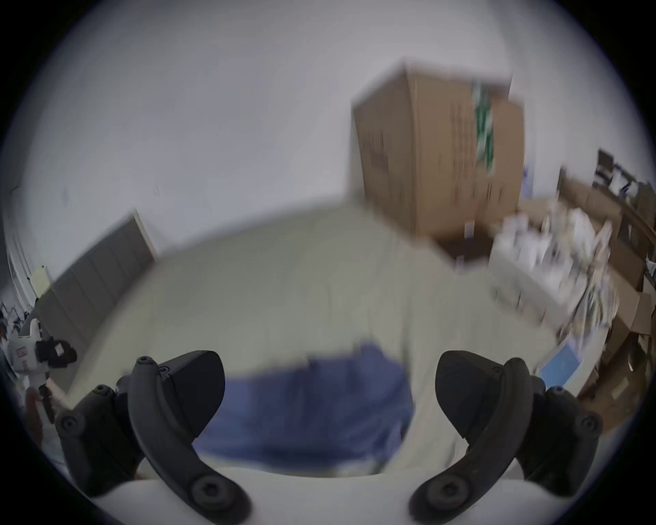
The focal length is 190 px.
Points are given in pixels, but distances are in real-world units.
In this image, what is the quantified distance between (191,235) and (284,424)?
1.260 metres

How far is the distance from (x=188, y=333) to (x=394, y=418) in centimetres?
50.5

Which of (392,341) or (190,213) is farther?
(190,213)

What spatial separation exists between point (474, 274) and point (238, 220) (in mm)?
1164

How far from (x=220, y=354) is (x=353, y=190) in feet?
3.330

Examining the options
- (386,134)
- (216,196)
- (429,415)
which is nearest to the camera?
(429,415)

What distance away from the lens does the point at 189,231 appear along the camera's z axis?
1052 millimetres

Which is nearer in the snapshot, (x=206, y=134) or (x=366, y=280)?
(x=366, y=280)

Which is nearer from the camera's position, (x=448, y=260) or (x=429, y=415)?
(x=429, y=415)

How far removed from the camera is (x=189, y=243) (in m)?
1.003

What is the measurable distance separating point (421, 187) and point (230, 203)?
0.994 meters

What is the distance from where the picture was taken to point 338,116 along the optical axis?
2.707 ft

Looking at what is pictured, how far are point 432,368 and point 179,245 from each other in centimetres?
140.5

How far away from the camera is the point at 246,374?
30.6 cm

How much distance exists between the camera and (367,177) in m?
0.914

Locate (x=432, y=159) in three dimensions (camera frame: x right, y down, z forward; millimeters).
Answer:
(287, -283, 433)

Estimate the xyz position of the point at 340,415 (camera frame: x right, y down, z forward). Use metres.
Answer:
(0.018, 0.227, 0.230)

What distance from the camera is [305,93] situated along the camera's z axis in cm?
73.3

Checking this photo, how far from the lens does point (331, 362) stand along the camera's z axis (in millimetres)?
309

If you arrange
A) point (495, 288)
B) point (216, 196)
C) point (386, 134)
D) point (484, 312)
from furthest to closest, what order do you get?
point (216, 196)
point (386, 134)
point (495, 288)
point (484, 312)

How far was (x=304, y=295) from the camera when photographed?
1.520ft

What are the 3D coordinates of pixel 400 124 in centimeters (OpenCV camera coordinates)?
(20.7, -39.3, 43.8)

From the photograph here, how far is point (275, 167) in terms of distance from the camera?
941 mm
